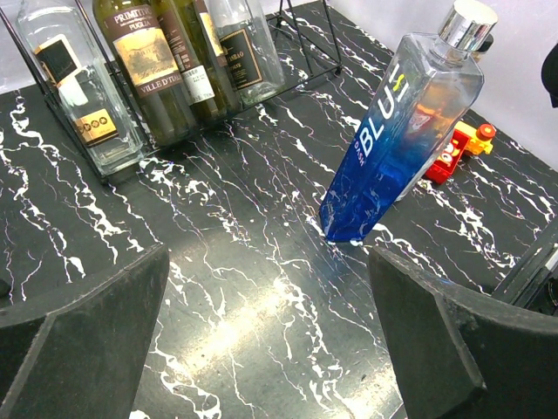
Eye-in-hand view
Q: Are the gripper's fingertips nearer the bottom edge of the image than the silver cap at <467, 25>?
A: yes
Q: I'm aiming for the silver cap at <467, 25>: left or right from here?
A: right
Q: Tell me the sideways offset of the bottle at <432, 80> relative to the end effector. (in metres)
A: right by 0.125 metres
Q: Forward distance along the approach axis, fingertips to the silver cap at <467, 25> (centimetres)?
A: approx. 17.4 centimetres
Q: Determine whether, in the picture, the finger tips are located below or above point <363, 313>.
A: above
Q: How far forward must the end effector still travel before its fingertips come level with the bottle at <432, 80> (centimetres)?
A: approx. 16.4 centimetres
